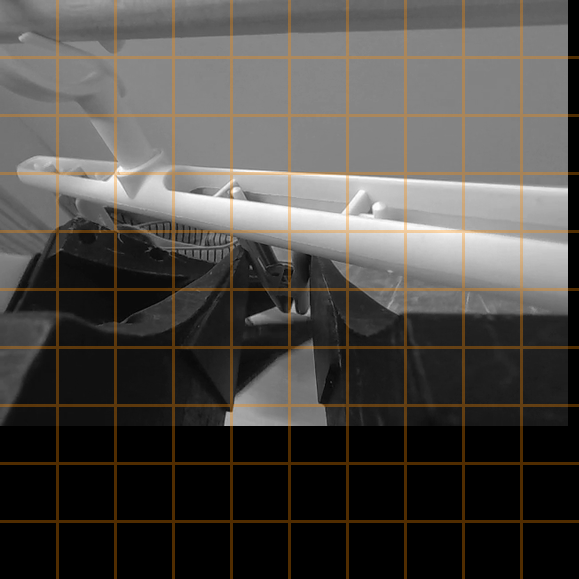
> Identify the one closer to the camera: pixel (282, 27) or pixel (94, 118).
pixel (282, 27)
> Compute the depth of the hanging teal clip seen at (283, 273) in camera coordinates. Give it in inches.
5.6 in
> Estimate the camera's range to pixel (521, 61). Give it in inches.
15.5 in
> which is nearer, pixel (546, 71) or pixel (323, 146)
pixel (546, 71)
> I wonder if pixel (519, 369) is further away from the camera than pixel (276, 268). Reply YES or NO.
NO
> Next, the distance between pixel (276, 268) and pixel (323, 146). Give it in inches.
17.8 in
